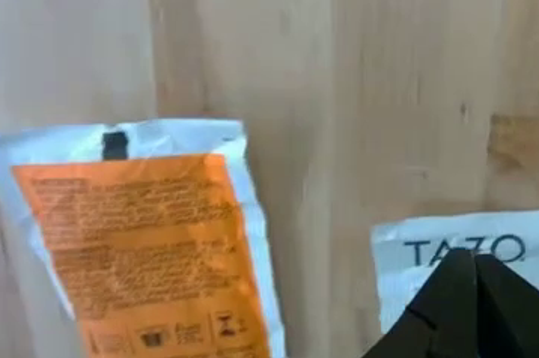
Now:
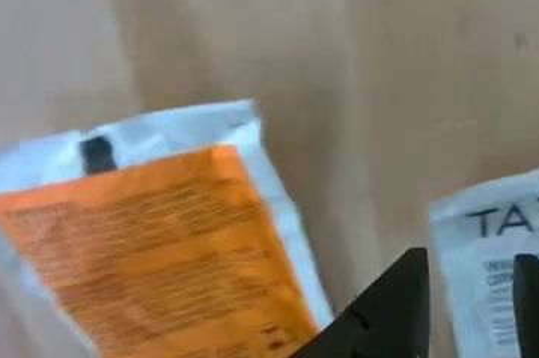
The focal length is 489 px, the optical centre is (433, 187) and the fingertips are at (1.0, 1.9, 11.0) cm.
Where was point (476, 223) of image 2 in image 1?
[411, 252]
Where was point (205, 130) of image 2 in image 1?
[203, 139]
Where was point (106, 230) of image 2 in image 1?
[107, 207]
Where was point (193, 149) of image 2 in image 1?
[191, 153]
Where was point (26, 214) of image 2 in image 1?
[48, 184]
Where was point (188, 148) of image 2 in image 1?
[187, 151]
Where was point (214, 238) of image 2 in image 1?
[193, 229]
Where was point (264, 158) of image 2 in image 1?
[245, 169]
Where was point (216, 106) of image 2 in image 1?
[215, 121]
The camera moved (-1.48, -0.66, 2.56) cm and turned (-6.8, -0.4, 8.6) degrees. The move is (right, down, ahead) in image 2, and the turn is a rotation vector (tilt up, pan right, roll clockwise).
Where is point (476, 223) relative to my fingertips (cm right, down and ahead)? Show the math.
In image 1: (411, 252)
Lens distortion: small
With the camera's turn undone = (411, 252) rotated by (6.8, 0.4, -8.6) degrees = (420, 196)
Disparity in x = 420 − 476 = -56 px
Pixels from centre = 420 − 433 = -13 px
Depth = (focal length × move right − pixels from centre × move ahead) / disparity = (489 × (-1.48) − (-13) × 2.56) / (-56) = (-723.72 − (-33.28)) / (-56) = -690.44 / (-56) = 12.3 cm
Right of the camera = (x − centre x) × depth / focal length = (476 − 433) × 12.3 / 489 = 1.1 cm
Down from the camera = (y − centre y) × depth / focal length = (223 − 187) × 12.3 / 489 = 0.9 cm
Offset = (right, down, depth) − fingertips = (1.1, 0.9, 12.3) − (1.0, 1.9, 11.0) = (0.1, -1.0, 1.3) cm
Is that point where the fingertips would close? no
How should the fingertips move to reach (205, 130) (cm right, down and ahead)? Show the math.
In image 1: (203, 139)
Lens distortion: small, but the shift is too small to rely on once the turn is undone
Depth ≈ 10.2 cm
Right of the camera = (x − centre x) × depth / focal length = (205 − 433) × 10.2 / 489 = -4.8 cm
Down from the camera = (y − centre y) × depth / focal length = (130 − 187) × 10.2 / 489 = -1.2 cm
Offset = (right, down, depth) − fingertips = (-4.8, -1.2, 10.2) − (1.0, 1.9, 11.0) = (-5.8, -3.1, -0.8) cm
Is that point where the fingertips would close? no
